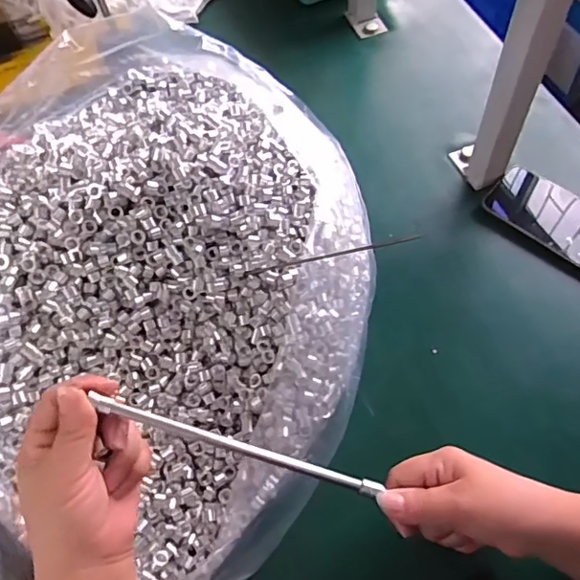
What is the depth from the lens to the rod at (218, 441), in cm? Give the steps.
Edge pixels: (89, 400), (383, 494)
Physical size parallel to the image plane ~ 21.5 cm
Size in pixels = sqrt((383 - 89)**2 + (494 - 400)**2) = 309 px
Focal length ~ 530 px
Distance = focal length * physical size / size in pixels = 530 * 21.5 / 309 = 36.9 cm
